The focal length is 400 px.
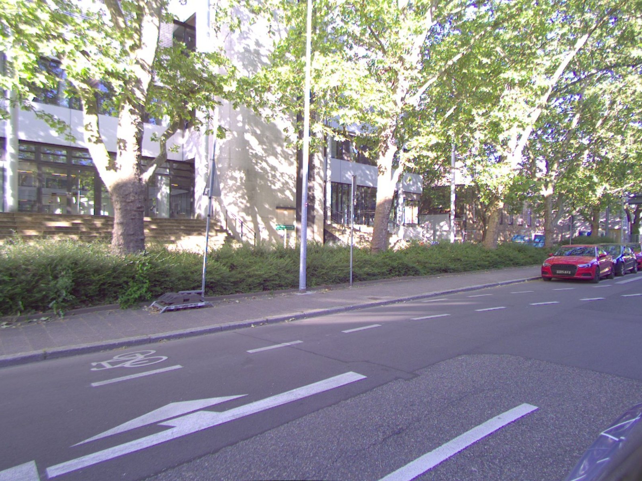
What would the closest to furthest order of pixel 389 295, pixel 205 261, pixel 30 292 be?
1. pixel 30 292
2. pixel 205 261
3. pixel 389 295

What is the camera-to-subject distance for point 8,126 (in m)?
13.2

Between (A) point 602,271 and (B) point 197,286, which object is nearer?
(B) point 197,286

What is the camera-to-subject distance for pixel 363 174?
32149 millimetres

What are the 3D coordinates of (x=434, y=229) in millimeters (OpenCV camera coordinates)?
(13130, -1200, 47368)

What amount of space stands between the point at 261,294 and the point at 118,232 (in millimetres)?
3523

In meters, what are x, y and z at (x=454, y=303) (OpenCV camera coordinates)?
(3.16, 1.45, 9.75)

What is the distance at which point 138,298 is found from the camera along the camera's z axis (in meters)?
7.82

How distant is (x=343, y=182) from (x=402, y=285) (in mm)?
21692

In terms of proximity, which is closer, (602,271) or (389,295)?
(389,295)

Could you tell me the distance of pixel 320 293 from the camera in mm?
10395

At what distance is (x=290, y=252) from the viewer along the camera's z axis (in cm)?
1235

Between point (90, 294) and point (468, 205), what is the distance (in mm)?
47744

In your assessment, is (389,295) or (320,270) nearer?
(389,295)

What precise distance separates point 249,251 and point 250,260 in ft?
1.78

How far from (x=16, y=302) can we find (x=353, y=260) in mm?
8959

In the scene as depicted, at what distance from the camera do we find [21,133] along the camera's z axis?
16459 millimetres

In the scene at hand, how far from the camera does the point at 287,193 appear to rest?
20.6m

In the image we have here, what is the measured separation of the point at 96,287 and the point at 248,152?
12.8 metres

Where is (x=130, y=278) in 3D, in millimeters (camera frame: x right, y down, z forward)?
(-3780, 733, 7684)

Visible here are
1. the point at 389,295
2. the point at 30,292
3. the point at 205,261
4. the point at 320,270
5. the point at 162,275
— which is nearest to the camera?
the point at 30,292

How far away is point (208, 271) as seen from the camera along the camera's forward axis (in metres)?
9.18

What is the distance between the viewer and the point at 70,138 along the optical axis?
10.3 metres
